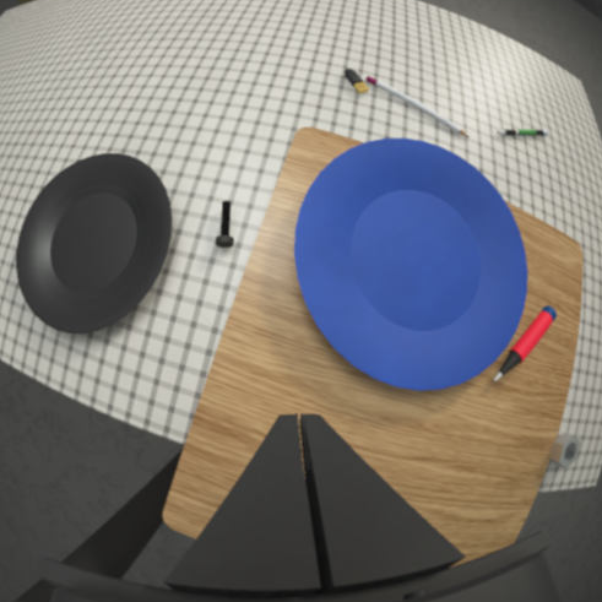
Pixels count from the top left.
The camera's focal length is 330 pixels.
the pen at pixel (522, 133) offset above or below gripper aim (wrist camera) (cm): 11.1 up
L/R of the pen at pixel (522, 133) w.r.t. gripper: right
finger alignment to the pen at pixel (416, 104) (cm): 15.4 right, 11.6 up
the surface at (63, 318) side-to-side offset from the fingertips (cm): 18.9 left
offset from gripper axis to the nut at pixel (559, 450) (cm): 28.5 right, 16.1 down
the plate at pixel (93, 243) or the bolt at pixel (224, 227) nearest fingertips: bolt
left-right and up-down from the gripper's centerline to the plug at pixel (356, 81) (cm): 8.8 right, 13.5 up
